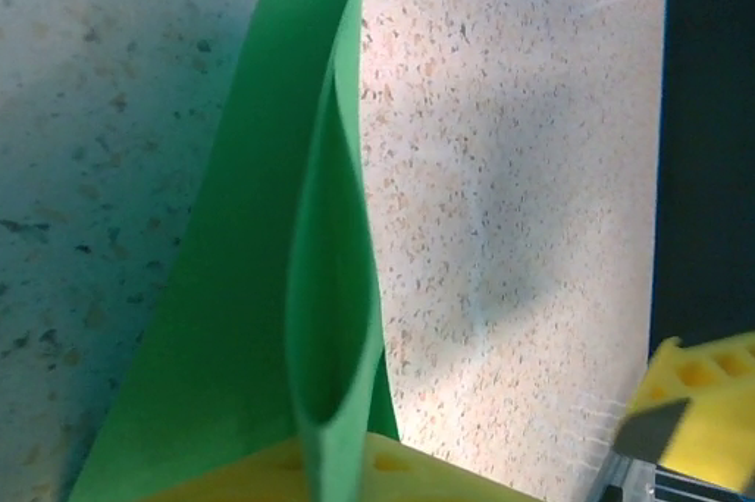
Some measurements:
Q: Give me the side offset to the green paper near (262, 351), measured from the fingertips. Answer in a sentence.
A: The side-to-side move that centers the gripper on the green paper near (262, 351) is 1.5 cm to the left.
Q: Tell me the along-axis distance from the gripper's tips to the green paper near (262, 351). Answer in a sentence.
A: The axial distance from the jaws to the green paper near (262, 351) is 2.1 cm.
